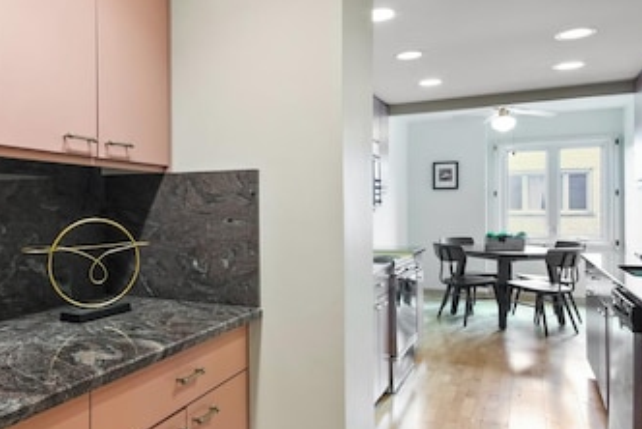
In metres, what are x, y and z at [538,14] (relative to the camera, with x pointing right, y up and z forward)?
(1.16, 1.09, 3.32)

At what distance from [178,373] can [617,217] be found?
23.5 ft

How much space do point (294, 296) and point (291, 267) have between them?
0.31ft

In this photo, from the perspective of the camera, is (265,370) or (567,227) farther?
(567,227)

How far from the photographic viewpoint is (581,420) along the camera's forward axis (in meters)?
3.39

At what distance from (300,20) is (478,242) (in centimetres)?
656

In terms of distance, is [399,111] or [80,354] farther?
[399,111]

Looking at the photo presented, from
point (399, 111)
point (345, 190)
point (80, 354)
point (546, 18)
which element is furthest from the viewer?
point (399, 111)

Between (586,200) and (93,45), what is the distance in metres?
7.29

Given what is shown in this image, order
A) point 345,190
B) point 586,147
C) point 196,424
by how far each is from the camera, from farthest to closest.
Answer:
point 586,147 → point 345,190 → point 196,424

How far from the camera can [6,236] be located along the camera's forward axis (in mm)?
1590

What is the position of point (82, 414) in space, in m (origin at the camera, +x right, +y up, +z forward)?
(-0.49, -0.41, 1.02)

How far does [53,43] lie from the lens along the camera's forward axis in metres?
1.41

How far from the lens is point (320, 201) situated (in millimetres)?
1701

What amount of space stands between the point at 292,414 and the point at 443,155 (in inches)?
264

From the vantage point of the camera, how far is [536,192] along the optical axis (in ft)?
25.8

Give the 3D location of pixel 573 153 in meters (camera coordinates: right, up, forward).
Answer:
(3.16, 0.75, 7.68)

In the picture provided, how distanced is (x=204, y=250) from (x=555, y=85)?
4389 mm

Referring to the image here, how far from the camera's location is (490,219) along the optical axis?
789 centimetres

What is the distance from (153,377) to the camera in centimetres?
125

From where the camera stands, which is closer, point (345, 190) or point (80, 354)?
point (80, 354)

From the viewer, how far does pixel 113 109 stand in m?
1.62

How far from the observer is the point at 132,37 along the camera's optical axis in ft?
5.62
